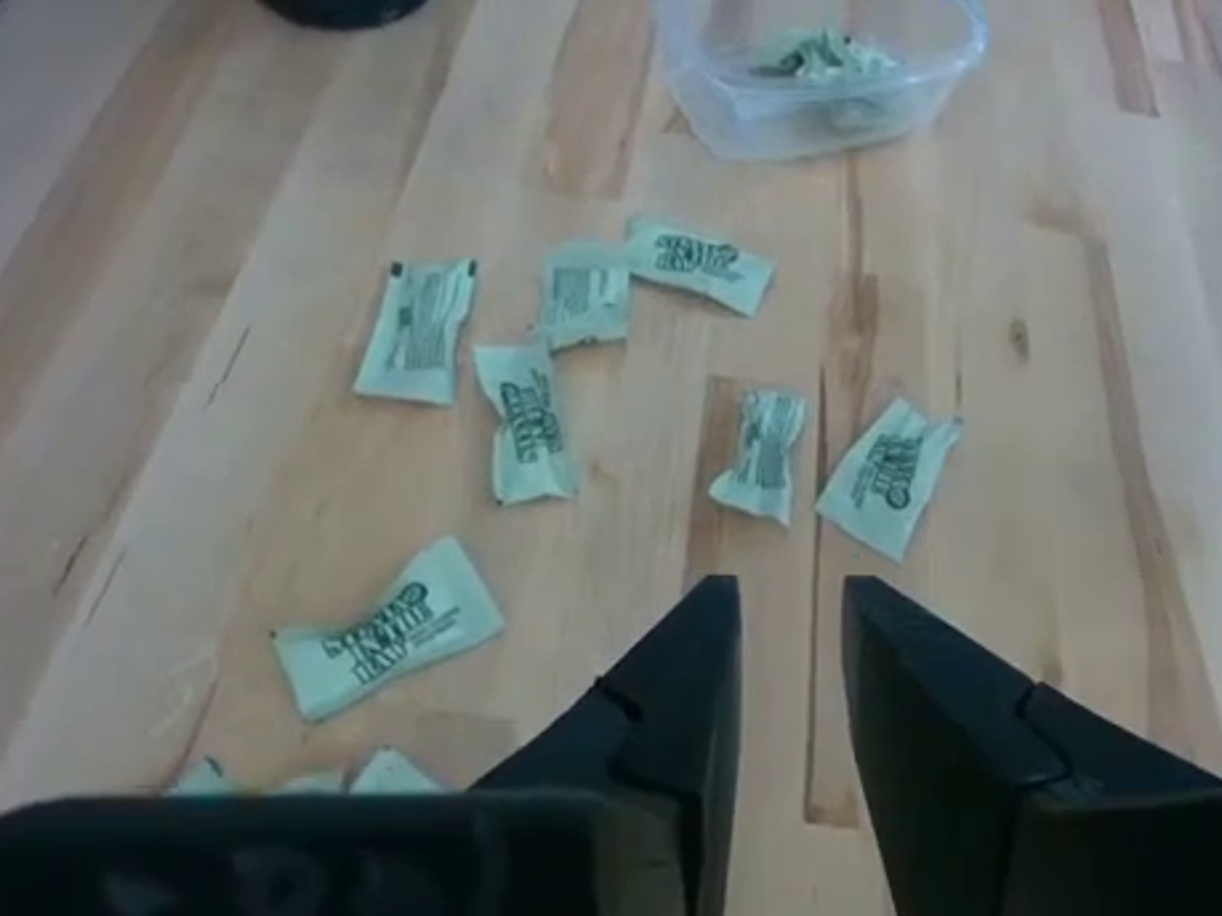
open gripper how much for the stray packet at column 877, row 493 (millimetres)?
~31 mm
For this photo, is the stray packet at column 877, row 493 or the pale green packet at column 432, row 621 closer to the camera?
the pale green packet
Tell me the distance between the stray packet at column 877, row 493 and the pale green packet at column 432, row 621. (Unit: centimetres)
~15.4 cm
